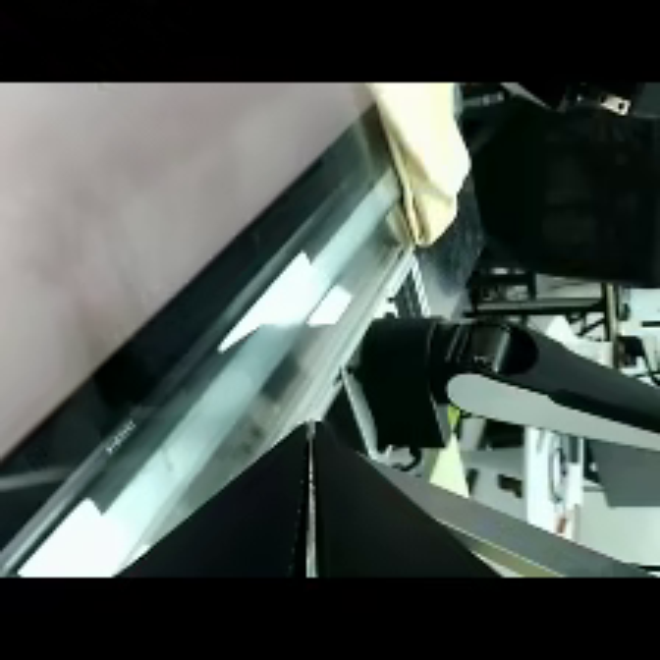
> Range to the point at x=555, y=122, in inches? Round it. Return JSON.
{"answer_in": 58}
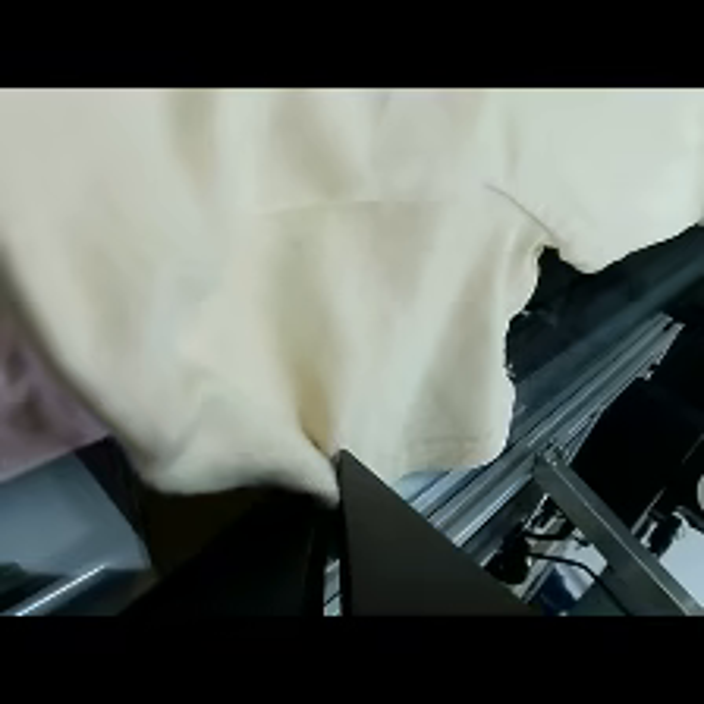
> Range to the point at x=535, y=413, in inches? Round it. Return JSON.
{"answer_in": 20}
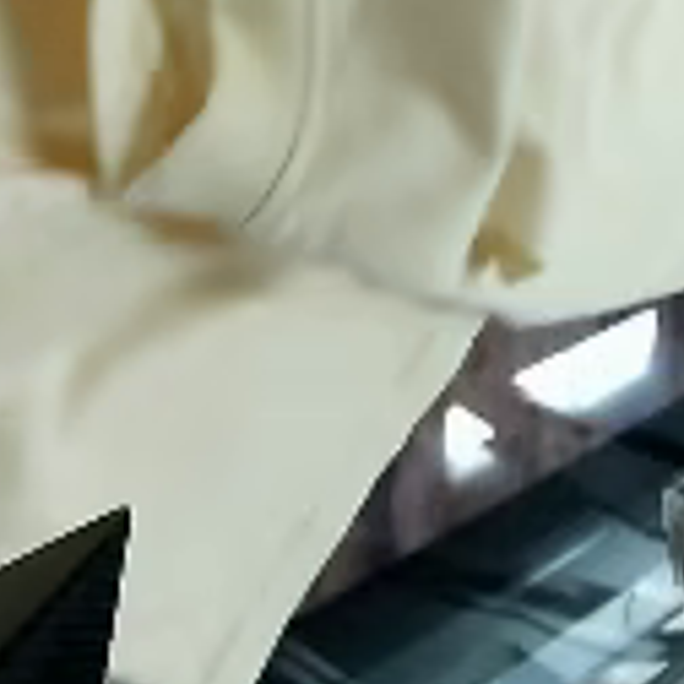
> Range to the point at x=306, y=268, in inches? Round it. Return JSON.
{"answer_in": 14}
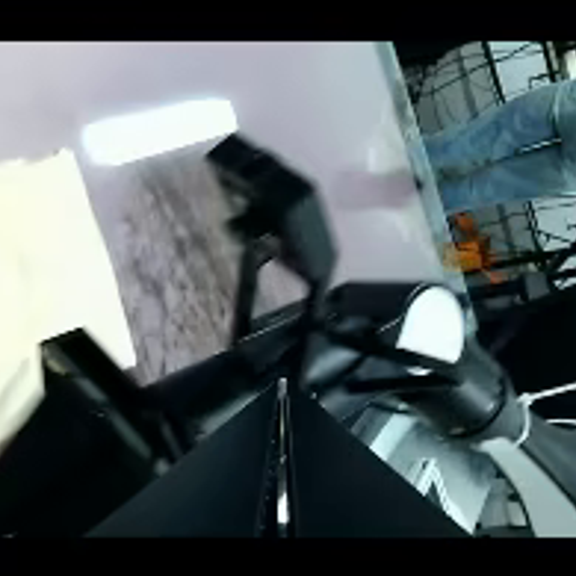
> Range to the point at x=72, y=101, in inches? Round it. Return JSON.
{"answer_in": 22}
